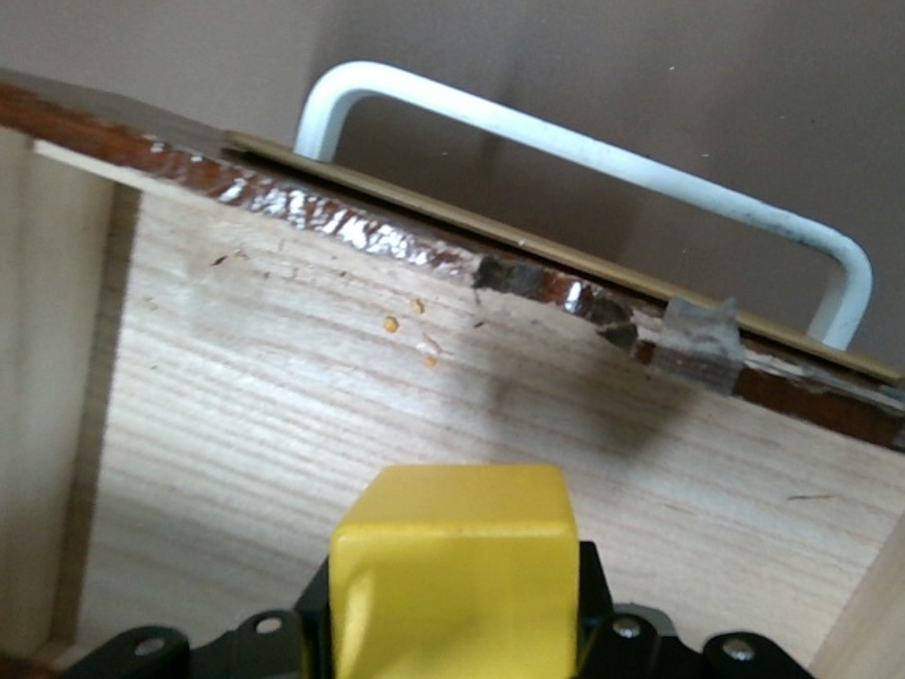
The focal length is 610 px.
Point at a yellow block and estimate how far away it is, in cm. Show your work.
Position in the image: (454, 558)
Edges: (330, 596), (577, 596)
Span in pixels = 577 − 330 = 247 px
Real span ≈ 4.9 cm
Distance from the camera = focal length × real span ÷ span in pixels = 610 × 4.9 ÷ 247 = 12.1 cm
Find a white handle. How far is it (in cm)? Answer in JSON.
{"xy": [352, 81], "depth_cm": 16.5}
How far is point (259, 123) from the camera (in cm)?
31.2
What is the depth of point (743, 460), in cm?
22.3
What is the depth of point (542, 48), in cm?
29.0
